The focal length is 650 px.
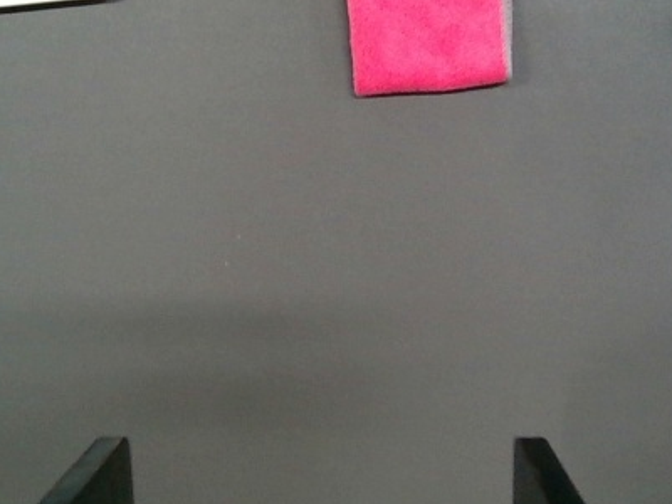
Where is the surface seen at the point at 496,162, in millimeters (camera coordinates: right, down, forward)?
(126, -71, 507)

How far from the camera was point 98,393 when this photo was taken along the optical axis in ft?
1.986

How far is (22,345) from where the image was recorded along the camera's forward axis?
0.607 meters

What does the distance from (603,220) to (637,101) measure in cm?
9.4

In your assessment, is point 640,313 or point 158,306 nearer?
point 640,313

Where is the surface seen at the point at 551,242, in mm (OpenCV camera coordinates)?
(172, -8, 513)

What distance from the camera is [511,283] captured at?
525 millimetres

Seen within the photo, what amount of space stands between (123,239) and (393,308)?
24.2 centimetres

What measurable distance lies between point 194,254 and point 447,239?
216 mm

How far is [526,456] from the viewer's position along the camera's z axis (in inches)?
5.52

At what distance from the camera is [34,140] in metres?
0.566

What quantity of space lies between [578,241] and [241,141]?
0.284 m

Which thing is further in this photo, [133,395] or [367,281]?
[133,395]

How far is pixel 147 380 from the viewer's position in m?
0.595

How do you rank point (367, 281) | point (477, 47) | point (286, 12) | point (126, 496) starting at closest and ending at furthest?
point (126, 496), point (477, 47), point (286, 12), point (367, 281)

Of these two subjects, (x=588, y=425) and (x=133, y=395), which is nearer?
(x=588, y=425)

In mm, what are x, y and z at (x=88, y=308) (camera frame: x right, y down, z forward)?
(-222, 50, 590)

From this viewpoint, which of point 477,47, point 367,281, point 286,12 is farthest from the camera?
point 367,281

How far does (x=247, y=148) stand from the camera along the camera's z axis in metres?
0.537

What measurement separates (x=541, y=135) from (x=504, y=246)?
3.62 inches

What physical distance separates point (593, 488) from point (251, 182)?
0.388m

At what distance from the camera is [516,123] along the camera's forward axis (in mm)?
498

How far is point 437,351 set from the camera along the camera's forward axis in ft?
1.794
